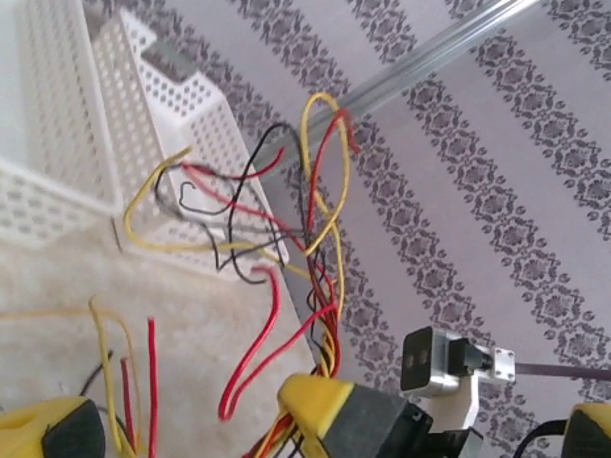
Could you estimate how far the surface at x=539, y=50 is from the camera, in cm?

82.4

Could you estimate how far the surface at x=362, y=32 is from the camera, in cm?

83.2

Could you estimate how far the surface at x=142, y=237 is from the camera, in cm?

49.2

Could you estimate how far the surface at x=528, y=116 is from the camera, in cm?

80.0

